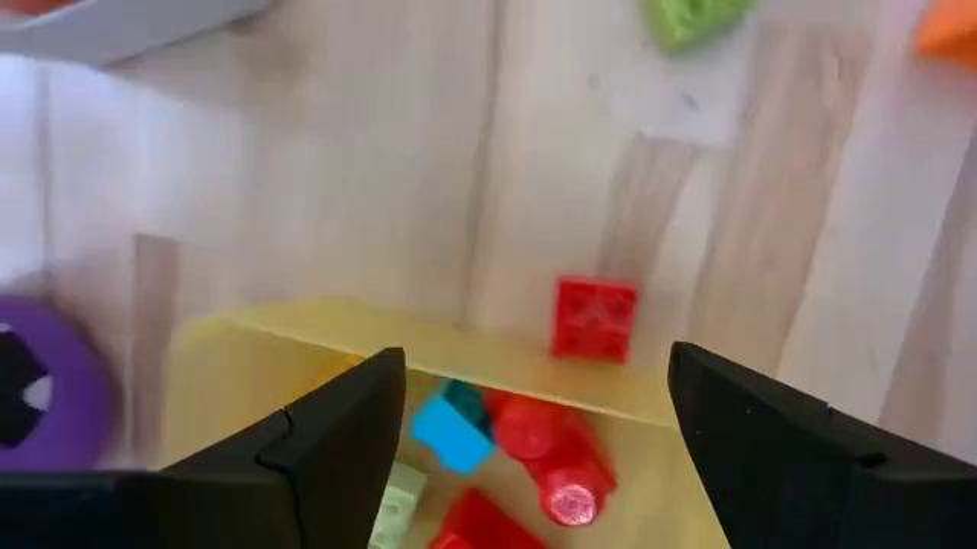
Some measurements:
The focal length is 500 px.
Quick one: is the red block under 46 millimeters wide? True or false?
true
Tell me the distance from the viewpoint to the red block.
approx. 207 millimeters
